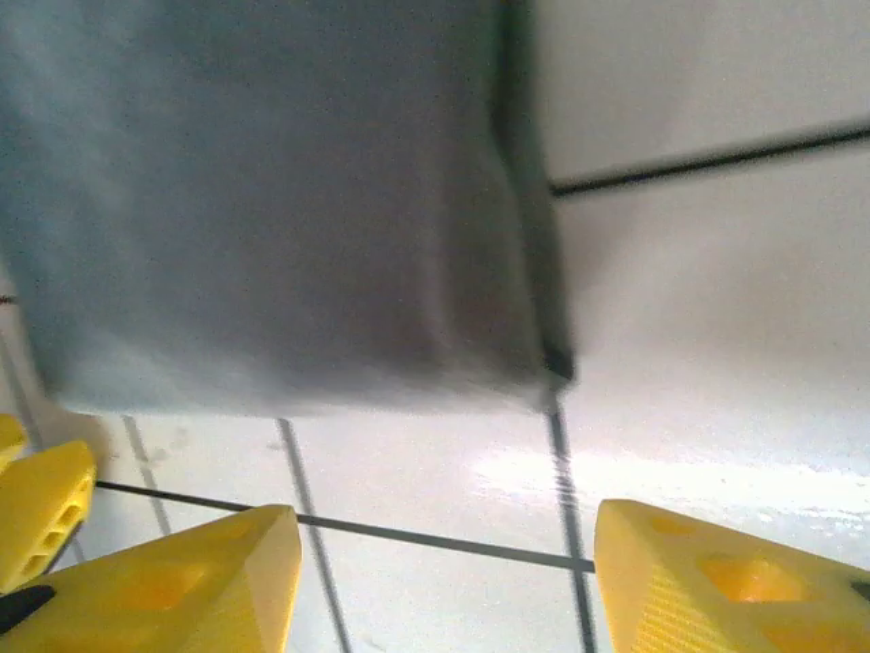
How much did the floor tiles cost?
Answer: The photo doesn't show what the tiles cost, so I can't tell.
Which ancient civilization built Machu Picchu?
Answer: The Inca
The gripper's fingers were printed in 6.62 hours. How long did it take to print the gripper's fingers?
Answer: Printing the gripper's fingers took 6.62 hours.
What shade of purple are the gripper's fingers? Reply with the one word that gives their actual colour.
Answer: Yellow
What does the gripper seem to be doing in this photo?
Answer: Handling a piece of cloth
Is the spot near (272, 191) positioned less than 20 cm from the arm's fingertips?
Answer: yes
